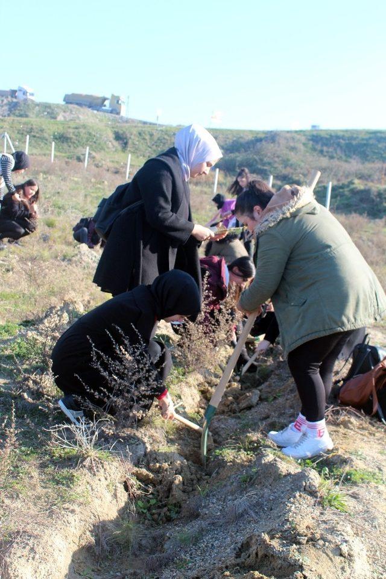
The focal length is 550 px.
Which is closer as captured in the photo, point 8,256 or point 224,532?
point 224,532

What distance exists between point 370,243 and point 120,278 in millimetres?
11744

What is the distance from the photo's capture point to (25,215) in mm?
7953

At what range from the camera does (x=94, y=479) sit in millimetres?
2793

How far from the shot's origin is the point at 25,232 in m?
8.15

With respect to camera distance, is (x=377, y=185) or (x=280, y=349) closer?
(x=280, y=349)

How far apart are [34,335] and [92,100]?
204ft

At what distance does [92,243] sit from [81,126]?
3726 cm

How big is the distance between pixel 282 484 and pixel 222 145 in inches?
1755

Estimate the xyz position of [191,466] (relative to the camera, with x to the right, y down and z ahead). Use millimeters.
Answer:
(-9, 1073, 3314)

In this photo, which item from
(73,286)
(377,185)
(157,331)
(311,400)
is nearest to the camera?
(311,400)

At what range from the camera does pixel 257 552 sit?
226 cm

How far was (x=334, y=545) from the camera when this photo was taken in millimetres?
2213

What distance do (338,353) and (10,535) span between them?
197 centimetres

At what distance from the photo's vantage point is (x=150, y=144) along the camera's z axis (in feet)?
143

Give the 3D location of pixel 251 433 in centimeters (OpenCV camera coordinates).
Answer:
(38, 93, 354)

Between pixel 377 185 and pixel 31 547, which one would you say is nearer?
pixel 31 547

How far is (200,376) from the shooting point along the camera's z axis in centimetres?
447

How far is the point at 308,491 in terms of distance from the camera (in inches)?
105

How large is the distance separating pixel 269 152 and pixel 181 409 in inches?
1470

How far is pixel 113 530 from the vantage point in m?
2.67

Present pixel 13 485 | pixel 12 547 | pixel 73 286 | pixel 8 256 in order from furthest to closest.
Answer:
pixel 8 256 → pixel 73 286 → pixel 13 485 → pixel 12 547

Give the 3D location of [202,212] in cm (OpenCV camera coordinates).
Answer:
(29, -234, 1666)
